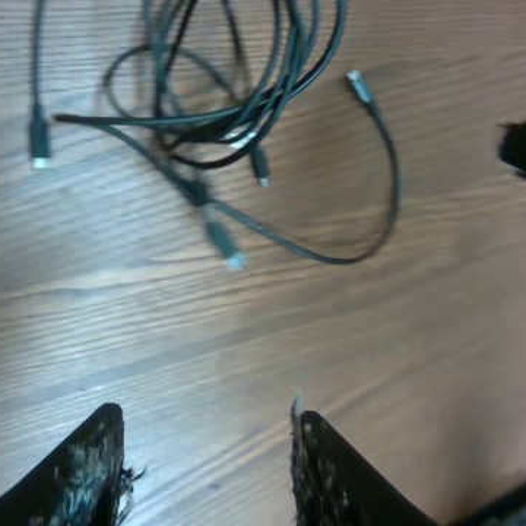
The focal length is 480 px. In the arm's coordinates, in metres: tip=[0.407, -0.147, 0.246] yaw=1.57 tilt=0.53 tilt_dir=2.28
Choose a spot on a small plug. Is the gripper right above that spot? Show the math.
Small plug: pixel (37, 130)
Going straight down, the gripper lands at: (64, 271)
Offset right in the picture ≈ -0.015 m
Offset up in the picture ≈ 0.093 m
Picture right, in the arm's axes = (cos(yaw), sin(yaw)) = (cos(1.57), sin(1.57)) = (0.001, 1.000)
Picture up, in the arm's axes = (-sin(yaw), cos(yaw)) = (-1.000, 0.001)
Move = offset right × picture right + offset up × picture up = -0.015 × (0.001, 1.000) + 0.093 × (-1.000, 0.001) = (-0.093, -0.015) m
New position = tip + move = (0.407, -0.147) + (-0.093, -0.015) = (0.314, -0.162) m
Distance to move = √((-0.093)² + (-0.015)²) = 0.094 m
Lined up (within 0.02 m)? 0.094 ≥ 0.02, so no
